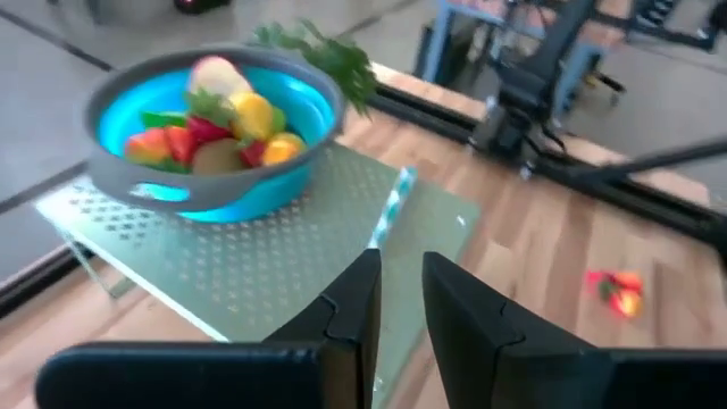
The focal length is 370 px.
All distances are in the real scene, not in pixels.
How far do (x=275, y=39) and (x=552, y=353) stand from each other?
1.537 ft

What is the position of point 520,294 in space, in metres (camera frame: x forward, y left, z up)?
(0.473, -0.200, -0.113)

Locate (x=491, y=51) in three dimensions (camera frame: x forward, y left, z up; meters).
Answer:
(2.559, -0.877, 1.089)

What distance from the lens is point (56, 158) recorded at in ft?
5.78

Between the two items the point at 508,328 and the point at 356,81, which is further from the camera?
the point at 356,81

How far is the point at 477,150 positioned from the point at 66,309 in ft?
2.08

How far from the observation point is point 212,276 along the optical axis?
0.27 metres

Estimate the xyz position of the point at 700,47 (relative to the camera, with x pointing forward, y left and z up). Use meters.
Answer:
(1.291, -1.183, 0.567)

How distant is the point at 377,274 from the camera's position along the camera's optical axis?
8.9 cm

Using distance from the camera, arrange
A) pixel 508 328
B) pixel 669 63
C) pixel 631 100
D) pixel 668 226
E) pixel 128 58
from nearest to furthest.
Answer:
pixel 508 328, pixel 668 226, pixel 128 58, pixel 631 100, pixel 669 63

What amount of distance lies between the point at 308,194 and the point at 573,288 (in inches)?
14.98

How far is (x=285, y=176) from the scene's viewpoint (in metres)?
0.28

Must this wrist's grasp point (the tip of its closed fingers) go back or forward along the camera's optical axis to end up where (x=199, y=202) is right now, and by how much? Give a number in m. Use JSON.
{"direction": "forward", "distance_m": 0.107}

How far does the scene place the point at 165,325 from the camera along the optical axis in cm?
39.6

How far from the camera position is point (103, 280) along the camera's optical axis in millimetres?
421

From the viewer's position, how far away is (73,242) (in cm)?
33.8

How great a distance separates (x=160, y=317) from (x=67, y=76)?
2.68 meters

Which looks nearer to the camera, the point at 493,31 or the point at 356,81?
the point at 356,81

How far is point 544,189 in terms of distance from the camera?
2.068ft

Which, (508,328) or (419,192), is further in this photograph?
(419,192)

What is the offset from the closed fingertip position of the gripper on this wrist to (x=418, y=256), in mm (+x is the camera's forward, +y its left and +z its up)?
(197, -34, -21)

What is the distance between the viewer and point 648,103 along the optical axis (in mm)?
2837

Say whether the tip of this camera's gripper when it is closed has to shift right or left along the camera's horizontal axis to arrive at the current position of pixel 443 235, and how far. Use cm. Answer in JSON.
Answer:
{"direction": "right", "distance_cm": 5.9}

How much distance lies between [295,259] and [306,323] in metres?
0.23

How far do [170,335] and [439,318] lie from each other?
39.1cm

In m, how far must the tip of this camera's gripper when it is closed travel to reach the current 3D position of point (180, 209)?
0.16

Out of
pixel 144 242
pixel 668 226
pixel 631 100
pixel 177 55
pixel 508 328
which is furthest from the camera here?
pixel 631 100
